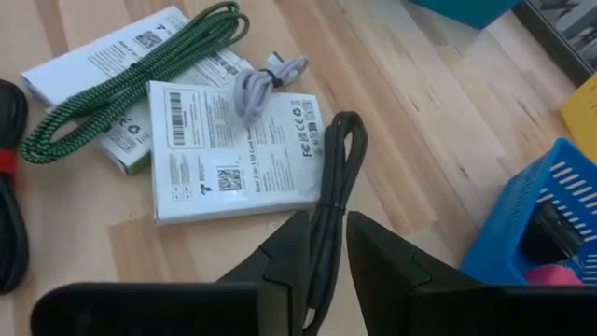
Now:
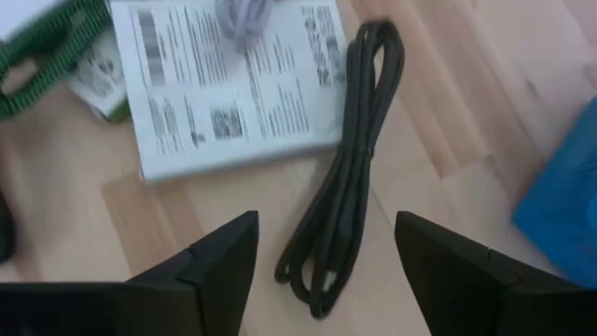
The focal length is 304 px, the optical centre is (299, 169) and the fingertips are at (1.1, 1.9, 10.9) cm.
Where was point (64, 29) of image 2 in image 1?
[108, 99]
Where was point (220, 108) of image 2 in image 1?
[225, 168]
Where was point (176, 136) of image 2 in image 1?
[188, 187]
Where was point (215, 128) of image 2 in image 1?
[220, 183]
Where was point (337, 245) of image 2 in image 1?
[316, 286]
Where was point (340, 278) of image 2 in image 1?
[318, 314]
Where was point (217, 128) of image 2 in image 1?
[222, 183]
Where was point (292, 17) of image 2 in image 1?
[283, 106]
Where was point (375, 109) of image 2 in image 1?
[346, 177]
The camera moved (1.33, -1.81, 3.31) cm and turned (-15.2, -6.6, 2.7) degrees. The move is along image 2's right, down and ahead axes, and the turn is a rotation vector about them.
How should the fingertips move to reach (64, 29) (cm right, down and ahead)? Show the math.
Match in image 1: (108, 99)
Lens distortion: small
With the camera's turn undone = (108, 99) rotated by (15.2, 6.6, -2.7) degrees = (134, 23)
Shift in x = 134 - 64 = 70 px
Pixels from centre = 134 - 299 = -165 px
Depth = (focal length * move right - pixels from centre * move ahead) / shift = (304 * 1.33 - (-165) * 3.31) / 70 = (404.32 - (-546.15)) / 70 = 950.47 / 70 = 13.6 cm
Right of the camera ~ -10.7 cm
Down from the camera ~ -6.4 cm
Offset = (right, down, depth) - fingertips = (-10.7, -6.4, 13.6) - (1.1, 1.9, 10.9) = (-11.8, -8.3, 2.7) cm
Between the fingers? no
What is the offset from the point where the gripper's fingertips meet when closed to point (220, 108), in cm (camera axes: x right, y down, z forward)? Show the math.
Match in image 1: (225, 168)
Lens distortion: small
With the camera's turn undone = (225, 168) rotated by (15.2, 6.6, -2.7) degrees = (258, 89)
Shift in x = 258 - 220 = 38 px
Pixels from centre = 258 - 299 = -41 px
Depth = (focal length * move right - pixels from centre * move ahead) / shift = (304 * 1.33 - (-41) * 3.31) / 38 = (404.32 - (-135.71)) / 38 = 540.03 / 38 = 14.2 cm
Right of the camera = (x - centre x) * depth / focal length = (220 - 299) * 14.2 / 304 = -3.7 cm
Down from the camera = (y - centre y) * depth / focal length = (108 - 169) * 14.2 / 304 = -2.8 cm
Offset = (right, down, depth) - fingertips = (-3.7, -2.8, 14.2) - (1.1, 1.9, 10.9) = (-4.8, -4.7, 3.3) cm
Between the fingers? no
